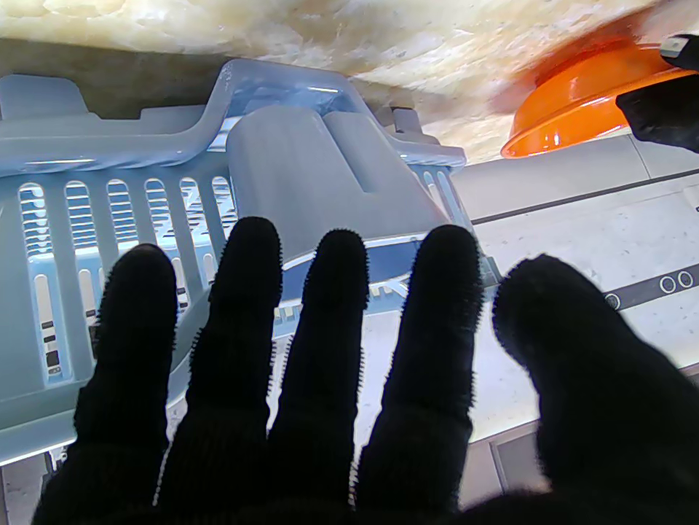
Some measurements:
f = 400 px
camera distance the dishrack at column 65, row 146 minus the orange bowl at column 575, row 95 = -190 mm
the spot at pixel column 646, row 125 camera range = 368 mm
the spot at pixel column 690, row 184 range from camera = 876 mm
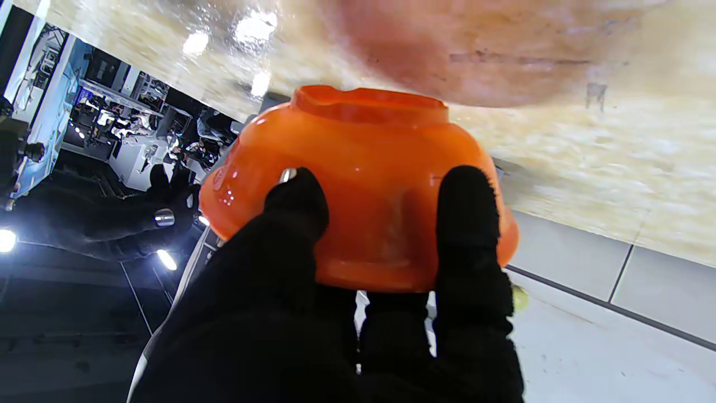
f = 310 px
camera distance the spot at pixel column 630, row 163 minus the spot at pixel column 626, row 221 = -134 mm
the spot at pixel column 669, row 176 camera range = 212 mm
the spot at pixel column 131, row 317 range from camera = 3456 mm
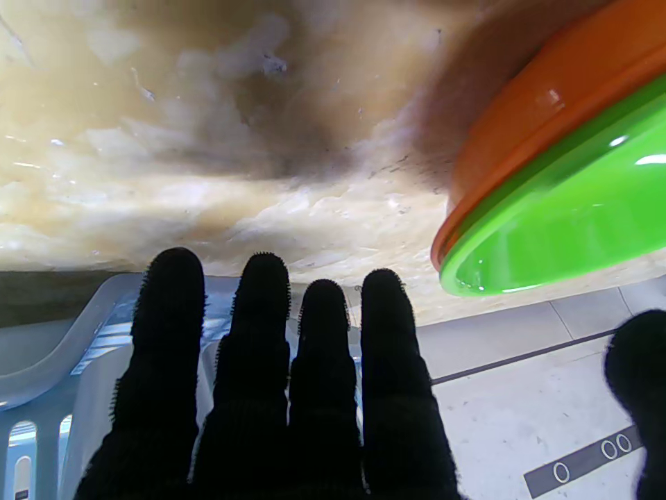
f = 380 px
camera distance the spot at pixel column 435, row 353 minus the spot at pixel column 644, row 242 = 470 mm
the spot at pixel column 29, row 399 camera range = 176 mm
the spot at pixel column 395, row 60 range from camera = 137 mm
